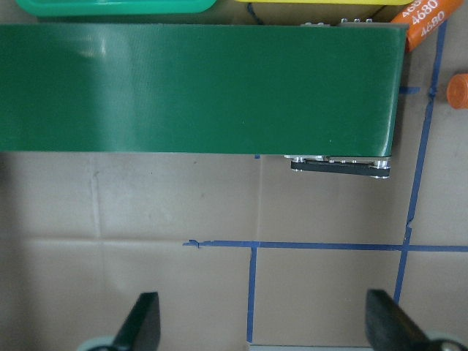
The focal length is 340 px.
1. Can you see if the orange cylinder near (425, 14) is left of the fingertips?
No
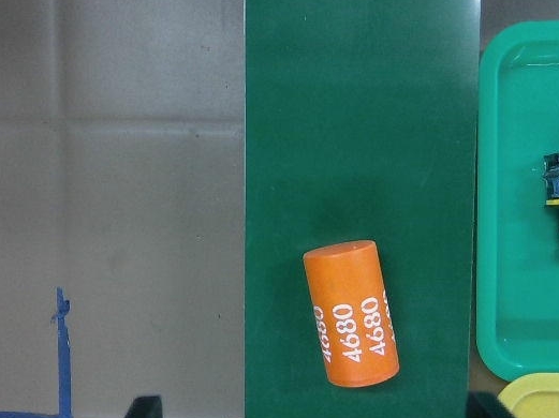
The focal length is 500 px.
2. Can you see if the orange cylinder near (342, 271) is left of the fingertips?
No
